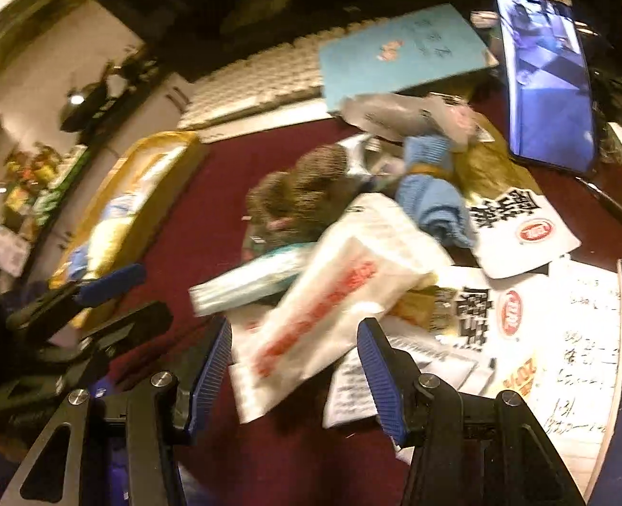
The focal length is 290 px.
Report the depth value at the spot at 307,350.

roughly 13.9 cm

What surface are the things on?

A dark red tabletop

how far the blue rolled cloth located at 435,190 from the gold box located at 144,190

roughly 31.9 cm

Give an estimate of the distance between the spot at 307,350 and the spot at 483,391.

roughly 9.4 cm

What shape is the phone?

It is a flat rectangle with rounded corners.

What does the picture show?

A robot gripper is held over a cluttered dark red table with packets, a rolled cloth, a keyboard, a phone and handwritten paper.

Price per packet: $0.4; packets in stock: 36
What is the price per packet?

$0.4

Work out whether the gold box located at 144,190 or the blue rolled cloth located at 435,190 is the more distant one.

the gold box

